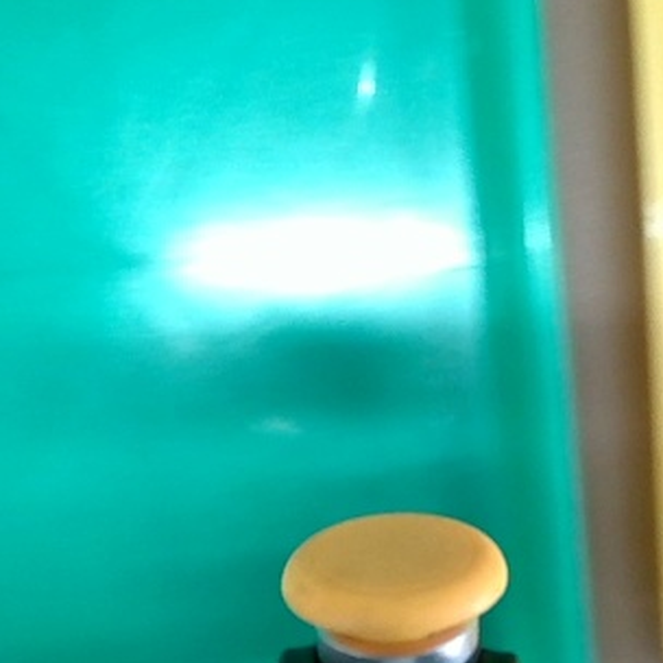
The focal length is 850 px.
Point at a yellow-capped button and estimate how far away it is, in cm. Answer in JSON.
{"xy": [393, 585], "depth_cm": 14.1}
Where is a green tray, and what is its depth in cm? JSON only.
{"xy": [155, 225], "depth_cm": 25.2}
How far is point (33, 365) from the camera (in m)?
0.253
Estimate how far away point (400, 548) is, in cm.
15.3
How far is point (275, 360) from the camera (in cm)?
25.9
